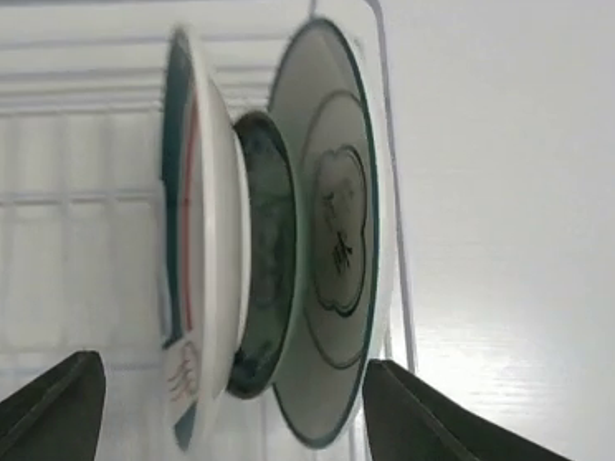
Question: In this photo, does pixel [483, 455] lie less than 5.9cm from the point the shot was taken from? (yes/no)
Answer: No

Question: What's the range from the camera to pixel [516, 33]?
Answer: Approximately 49.0cm.

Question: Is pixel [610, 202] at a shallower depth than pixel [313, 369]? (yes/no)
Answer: No

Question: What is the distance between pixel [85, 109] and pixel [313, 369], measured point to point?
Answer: Best guess: 25.5cm.

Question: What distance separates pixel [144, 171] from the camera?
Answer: Depth: 43.1cm.

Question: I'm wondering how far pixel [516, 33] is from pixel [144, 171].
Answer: roughly 28.1cm

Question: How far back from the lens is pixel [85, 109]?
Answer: It's 43.6cm away.

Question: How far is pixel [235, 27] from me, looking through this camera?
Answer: Depth: 46.4cm.

